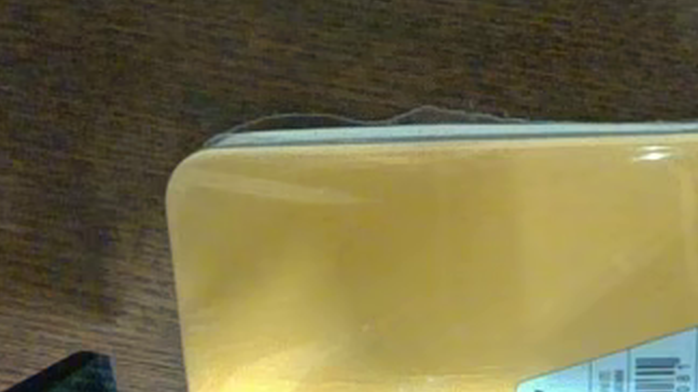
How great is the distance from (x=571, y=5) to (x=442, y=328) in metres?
0.046

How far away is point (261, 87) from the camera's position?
102 mm

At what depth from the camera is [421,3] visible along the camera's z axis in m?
0.094

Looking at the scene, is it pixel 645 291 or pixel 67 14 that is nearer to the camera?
pixel 645 291

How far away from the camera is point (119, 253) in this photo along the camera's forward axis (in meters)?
0.115

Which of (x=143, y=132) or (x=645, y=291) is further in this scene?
(x=143, y=132)

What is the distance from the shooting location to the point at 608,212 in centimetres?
8.0

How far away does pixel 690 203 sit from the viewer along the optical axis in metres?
0.078

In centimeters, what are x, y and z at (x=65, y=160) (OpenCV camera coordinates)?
(-4.2, -0.6, 11.3)

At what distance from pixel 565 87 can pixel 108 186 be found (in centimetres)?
7.0

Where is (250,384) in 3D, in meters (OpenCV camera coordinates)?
(-0.012, 0.024, 0.094)

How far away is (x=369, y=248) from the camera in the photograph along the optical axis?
0.283 feet

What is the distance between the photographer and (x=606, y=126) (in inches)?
3.56

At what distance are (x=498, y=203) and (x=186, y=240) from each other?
3.8 centimetres

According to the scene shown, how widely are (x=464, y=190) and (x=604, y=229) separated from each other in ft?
0.057

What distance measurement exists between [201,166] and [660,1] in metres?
0.063

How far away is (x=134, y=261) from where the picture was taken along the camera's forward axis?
4.54 inches

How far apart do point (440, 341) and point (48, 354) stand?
0.070 m

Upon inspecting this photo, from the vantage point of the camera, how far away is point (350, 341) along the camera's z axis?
0.090 meters

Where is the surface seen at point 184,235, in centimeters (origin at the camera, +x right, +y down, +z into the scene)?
(-2.0, 0.5, 9.0)
